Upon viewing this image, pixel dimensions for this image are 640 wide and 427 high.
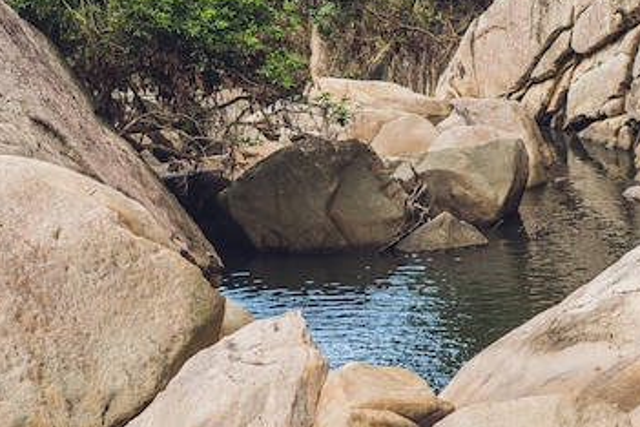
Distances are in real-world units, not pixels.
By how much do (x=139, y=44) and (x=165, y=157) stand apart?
20.4 feet

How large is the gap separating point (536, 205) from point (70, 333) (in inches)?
673

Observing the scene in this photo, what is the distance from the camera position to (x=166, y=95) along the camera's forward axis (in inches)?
799

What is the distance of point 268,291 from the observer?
18640mm

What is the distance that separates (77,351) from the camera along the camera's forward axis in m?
9.34

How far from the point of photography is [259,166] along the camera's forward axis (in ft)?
71.1

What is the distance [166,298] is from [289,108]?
11641 mm

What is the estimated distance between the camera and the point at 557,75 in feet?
124

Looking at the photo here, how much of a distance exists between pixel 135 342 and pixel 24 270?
0.92m

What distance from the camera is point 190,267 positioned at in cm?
1008

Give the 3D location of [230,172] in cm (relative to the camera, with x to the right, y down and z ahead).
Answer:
(-142, -65, 2156)

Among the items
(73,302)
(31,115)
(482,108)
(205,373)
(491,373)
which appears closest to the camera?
(205,373)

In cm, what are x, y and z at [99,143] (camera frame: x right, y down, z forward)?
(-263, -84, 1616)

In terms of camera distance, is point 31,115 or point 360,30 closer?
point 31,115

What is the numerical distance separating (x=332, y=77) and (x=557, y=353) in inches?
1172

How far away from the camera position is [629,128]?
32.2 m

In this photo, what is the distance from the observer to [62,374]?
30.3ft

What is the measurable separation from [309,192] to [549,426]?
1427cm

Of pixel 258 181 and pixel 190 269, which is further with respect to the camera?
pixel 258 181

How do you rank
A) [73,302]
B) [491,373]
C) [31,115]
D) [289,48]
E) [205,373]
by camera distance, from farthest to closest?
[289,48] → [31,115] → [491,373] → [73,302] → [205,373]

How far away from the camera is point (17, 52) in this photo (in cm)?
1628

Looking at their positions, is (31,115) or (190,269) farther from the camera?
(31,115)

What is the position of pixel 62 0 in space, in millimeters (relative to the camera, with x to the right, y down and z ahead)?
(-3589, -2967, 18966)
